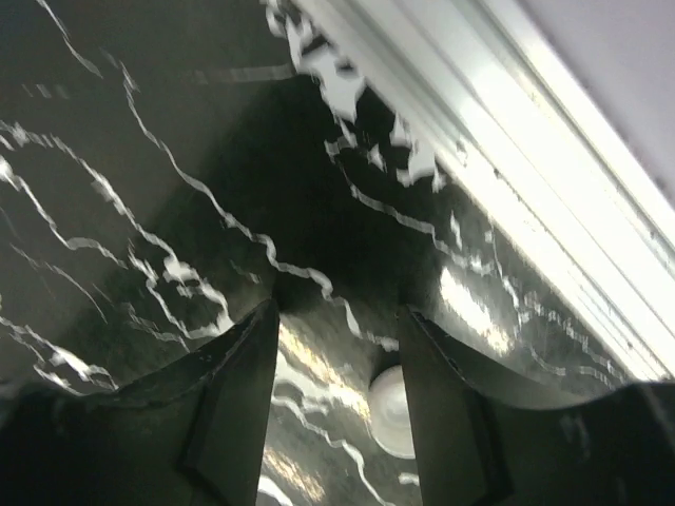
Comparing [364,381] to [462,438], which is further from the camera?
[364,381]

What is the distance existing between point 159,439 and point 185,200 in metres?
0.103

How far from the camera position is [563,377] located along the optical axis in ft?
0.520

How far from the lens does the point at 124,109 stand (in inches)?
5.28

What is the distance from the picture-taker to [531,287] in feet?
0.482

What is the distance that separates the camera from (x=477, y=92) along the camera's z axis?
0.128 metres

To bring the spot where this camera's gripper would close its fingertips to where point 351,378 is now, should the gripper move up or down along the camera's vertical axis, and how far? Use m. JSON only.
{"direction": "down", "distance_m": 0.029}

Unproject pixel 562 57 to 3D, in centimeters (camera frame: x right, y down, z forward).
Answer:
(6.7, -6.1, 12.4)

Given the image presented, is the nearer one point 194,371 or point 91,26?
point 194,371

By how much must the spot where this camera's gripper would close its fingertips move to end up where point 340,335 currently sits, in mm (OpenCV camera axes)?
(1, 10, 9)

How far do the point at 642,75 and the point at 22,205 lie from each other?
0.209m

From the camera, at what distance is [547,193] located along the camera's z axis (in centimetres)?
13.7

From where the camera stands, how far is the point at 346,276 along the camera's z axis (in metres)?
0.149

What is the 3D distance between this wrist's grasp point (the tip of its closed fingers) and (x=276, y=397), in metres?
0.050

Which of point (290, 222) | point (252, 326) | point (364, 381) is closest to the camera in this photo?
point (252, 326)

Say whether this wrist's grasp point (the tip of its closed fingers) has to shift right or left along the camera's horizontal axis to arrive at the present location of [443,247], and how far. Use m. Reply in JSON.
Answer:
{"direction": "right", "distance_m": 0.037}

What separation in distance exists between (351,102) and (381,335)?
0.275 ft

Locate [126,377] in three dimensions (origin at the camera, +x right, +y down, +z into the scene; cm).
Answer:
(-8.9, 5.0, 17.0)

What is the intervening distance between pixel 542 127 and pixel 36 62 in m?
0.163

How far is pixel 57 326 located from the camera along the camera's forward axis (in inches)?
6.43

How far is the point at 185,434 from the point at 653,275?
0.518 feet

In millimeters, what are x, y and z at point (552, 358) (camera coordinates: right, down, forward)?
(80, 39, 156)

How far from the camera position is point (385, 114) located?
130 millimetres

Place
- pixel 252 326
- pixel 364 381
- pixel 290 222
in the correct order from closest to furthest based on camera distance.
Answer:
pixel 252 326
pixel 290 222
pixel 364 381

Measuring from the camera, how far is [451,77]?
0.417 ft

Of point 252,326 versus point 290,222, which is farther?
point 290,222
